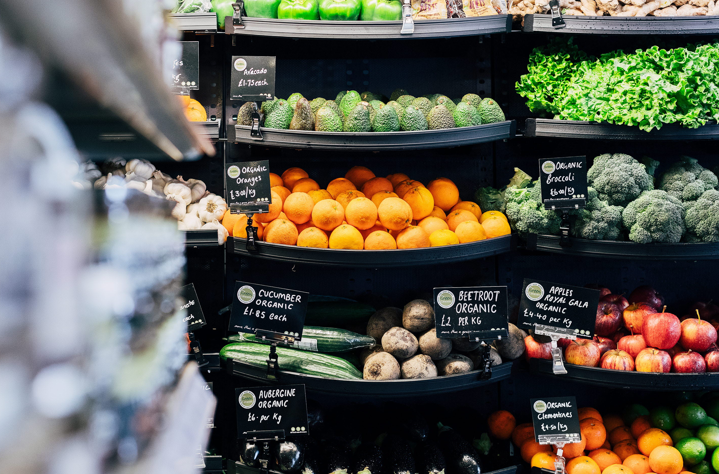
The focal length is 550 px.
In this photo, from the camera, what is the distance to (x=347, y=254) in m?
2.04

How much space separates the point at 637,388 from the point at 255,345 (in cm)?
151

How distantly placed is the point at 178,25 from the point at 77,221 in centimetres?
197

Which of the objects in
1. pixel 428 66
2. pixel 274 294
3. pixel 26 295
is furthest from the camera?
pixel 428 66

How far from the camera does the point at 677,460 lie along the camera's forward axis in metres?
2.16

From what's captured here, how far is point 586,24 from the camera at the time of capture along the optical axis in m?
2.15

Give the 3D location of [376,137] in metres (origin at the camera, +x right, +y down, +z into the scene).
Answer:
(0.06, -0.37, 2.04)

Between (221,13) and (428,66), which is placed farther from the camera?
(428,66)

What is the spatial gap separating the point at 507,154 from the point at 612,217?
23.7 inches

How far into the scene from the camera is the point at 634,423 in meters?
2.41

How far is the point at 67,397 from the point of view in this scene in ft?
0.99

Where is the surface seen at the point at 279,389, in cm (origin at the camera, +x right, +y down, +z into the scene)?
(-30, 58, 207)

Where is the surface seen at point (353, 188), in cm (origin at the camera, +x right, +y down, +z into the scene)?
(-2, -20, 224)

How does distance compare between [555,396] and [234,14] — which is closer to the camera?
[234,14]

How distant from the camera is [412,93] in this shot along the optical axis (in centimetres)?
258

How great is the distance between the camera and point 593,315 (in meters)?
2.13

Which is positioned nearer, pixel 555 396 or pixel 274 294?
pixel 274 294

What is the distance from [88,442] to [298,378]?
1798mm

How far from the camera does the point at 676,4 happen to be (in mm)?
2280

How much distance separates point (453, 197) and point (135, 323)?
77.8 inches

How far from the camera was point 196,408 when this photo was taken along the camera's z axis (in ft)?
2.57

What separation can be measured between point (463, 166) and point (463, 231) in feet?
1.70

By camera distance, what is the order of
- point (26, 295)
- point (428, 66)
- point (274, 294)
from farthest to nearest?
point (428, 66) > point (274, 294) > point (26, 295)
